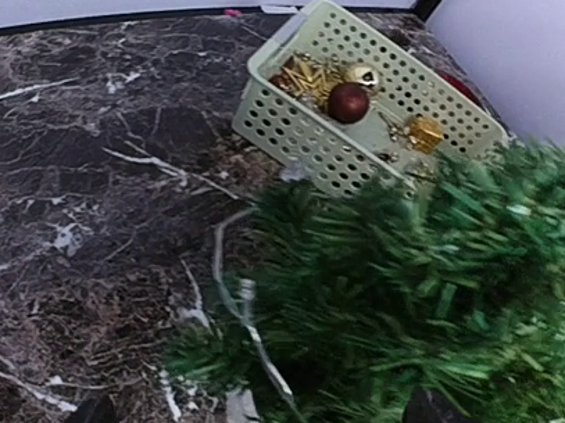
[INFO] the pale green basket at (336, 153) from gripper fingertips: 0.35 m
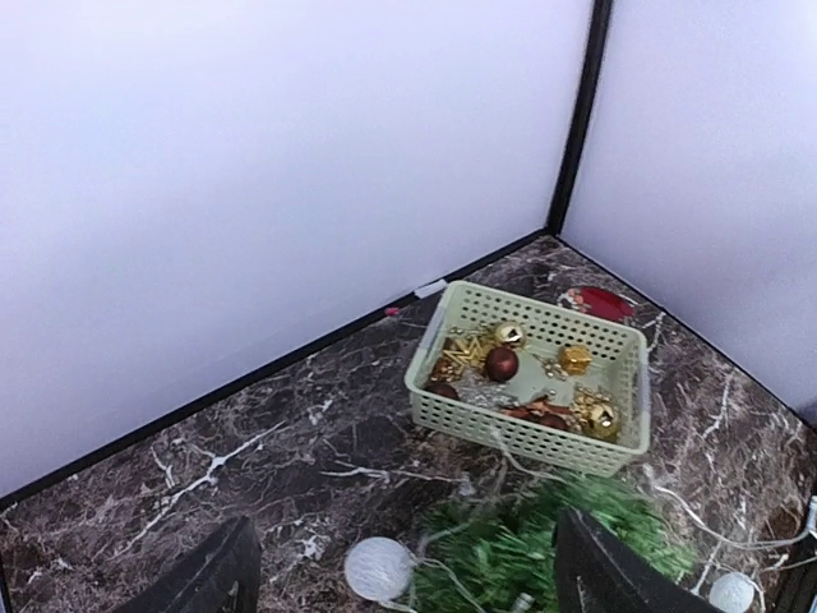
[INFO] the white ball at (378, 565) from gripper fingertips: 0.23 m
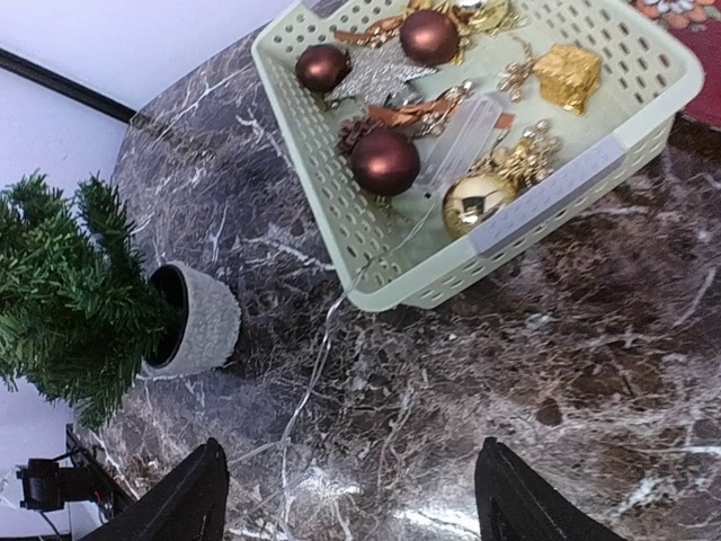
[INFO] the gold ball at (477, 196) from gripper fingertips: 0.16 m
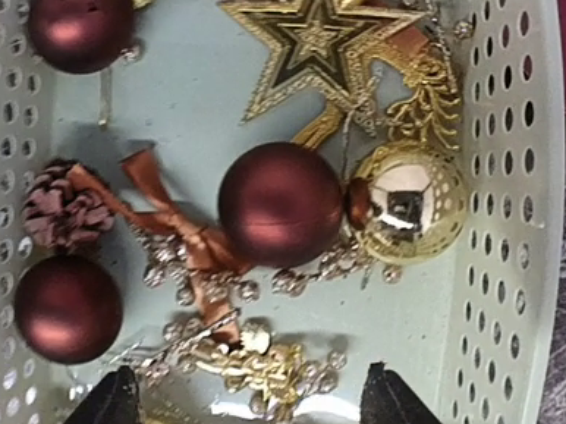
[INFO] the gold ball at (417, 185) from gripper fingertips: 0.11 m
